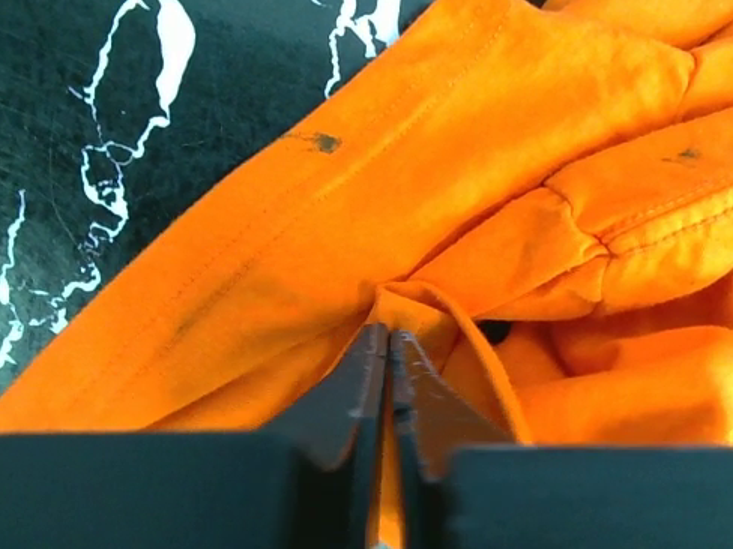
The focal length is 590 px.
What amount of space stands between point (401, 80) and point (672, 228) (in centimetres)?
7.6

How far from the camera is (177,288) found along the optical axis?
0.456 ft

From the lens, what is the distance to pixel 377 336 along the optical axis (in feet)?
0.435

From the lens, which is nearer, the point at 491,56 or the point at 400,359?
the point at 400,359

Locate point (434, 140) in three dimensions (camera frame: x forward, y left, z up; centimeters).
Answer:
(15.0, -1.8, 3.5)

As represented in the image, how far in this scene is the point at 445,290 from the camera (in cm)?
14.4

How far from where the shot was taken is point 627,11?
153mm

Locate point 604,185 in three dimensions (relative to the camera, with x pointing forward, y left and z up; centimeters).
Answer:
(14.0, -5.8, 2.2)

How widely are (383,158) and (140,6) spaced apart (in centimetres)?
6.7

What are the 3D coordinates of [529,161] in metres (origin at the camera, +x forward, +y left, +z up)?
(0.150, -0.042, 0.029)

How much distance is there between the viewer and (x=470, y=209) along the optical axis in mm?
150

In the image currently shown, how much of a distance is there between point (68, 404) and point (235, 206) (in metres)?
0.058

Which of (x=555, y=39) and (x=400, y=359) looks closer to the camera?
(x=400, y=359)

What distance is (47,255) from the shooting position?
0.443 ft

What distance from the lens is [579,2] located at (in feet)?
0.515

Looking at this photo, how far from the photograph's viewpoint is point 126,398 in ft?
0.441

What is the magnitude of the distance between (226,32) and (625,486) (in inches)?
5.70

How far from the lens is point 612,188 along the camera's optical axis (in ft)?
0.455

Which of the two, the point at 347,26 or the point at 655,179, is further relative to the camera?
the point at 347,26

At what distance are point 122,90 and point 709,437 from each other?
6.32 inches

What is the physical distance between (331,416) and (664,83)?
125mm
